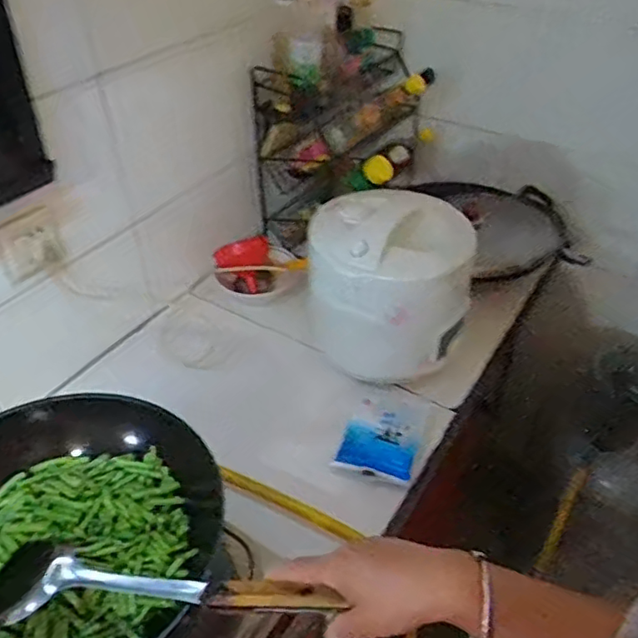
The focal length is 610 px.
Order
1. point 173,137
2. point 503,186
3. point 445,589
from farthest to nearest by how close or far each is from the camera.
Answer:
point 503,186 → point 173,137 → point 445,589

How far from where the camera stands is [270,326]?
43.79 inches

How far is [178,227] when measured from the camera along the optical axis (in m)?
1.089

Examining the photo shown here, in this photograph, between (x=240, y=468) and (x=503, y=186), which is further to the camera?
(x=503, y=186)

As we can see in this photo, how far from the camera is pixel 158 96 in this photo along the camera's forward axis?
116.0 centimetres

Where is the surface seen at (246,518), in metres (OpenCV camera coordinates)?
(-0.095, 0.260, 0.795)

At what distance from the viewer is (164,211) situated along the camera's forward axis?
106.8 centimetres

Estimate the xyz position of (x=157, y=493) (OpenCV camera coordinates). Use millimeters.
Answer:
(-176, 190, 665)

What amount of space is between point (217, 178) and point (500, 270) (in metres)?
0.598

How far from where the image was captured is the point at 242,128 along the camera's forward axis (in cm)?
118.9

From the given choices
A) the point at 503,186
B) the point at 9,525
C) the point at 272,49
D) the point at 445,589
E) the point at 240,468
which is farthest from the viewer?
the point at 503,186

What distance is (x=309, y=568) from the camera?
1.635 ft

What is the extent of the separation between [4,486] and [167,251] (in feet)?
1.712

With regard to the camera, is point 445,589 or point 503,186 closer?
point 445,589

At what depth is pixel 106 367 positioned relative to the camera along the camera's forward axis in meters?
1.027

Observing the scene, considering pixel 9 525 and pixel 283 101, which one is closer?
pixel 9 525

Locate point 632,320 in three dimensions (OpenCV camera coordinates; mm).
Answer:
(675, 3, 1315)

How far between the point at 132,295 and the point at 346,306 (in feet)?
1.360

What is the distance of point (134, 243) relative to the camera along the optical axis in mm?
1063

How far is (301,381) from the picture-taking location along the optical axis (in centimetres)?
101.4

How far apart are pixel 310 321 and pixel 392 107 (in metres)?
0.505

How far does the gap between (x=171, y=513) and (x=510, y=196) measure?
0.936 m

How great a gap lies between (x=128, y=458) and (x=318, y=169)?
70.1 centimetres
